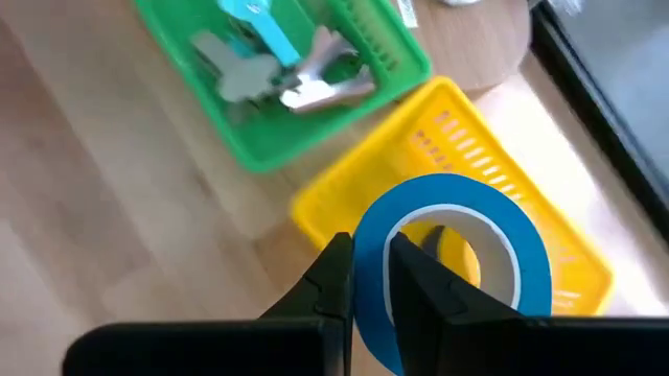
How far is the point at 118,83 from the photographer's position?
7.48 inches

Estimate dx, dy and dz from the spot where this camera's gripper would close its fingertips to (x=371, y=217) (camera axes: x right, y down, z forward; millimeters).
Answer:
(-2, -10, -8)

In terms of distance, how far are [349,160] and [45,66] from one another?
0.573ft

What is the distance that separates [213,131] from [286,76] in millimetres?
54

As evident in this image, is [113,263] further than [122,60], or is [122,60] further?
[122,60]

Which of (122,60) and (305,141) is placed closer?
(305,141)

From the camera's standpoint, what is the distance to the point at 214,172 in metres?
0.20

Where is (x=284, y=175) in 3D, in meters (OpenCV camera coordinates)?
(-0.035, -0.007, 0.206)

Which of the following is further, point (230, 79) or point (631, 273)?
point (631, 273)

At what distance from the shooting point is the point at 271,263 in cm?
19.4

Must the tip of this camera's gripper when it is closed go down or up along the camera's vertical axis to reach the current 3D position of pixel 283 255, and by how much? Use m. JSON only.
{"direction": "down", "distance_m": 0.021}

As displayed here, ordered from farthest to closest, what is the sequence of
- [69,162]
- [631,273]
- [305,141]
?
[631,273]
[69,162]
[305,141]

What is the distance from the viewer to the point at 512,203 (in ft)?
0.33

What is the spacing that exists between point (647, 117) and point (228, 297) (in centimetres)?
40.2

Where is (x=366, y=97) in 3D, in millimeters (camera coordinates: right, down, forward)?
(15, -54, 204)

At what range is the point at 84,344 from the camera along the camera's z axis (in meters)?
0.04

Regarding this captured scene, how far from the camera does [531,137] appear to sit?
26.5 cm

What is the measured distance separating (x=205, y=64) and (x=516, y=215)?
0.585ft

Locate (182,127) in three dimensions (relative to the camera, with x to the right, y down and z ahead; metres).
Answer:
(-0.092, -0.035, 0.195)

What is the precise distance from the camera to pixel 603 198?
0.891 feet

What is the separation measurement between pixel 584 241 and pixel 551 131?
0.392ft

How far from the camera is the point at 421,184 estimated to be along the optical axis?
103mm

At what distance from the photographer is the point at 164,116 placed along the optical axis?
0.19 metres

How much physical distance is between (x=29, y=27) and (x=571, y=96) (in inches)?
14.61

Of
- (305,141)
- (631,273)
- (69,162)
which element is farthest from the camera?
(631,273)

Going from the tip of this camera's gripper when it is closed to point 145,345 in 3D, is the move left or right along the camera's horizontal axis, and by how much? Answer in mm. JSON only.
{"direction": "left", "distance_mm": 31}

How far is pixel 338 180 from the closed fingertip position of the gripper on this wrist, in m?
0.06
